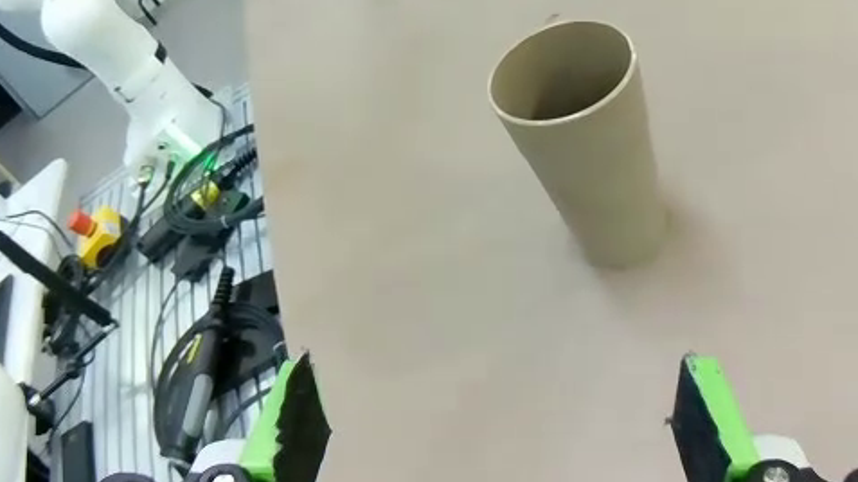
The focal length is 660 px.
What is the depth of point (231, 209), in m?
0.884
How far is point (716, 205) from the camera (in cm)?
45.0
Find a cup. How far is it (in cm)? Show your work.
Pixel: (581, 142)
Endpoints: (524, 158), (649, 134)
Span in pixels = √((649 - 524)² + (158 - 134)²) = 127 px
Real span ≈ 7.2 cm
Depth = focal length × real span / span in pixels = 660 × 7.2 / 127 = 37.4 cm
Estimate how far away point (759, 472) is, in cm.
8.9
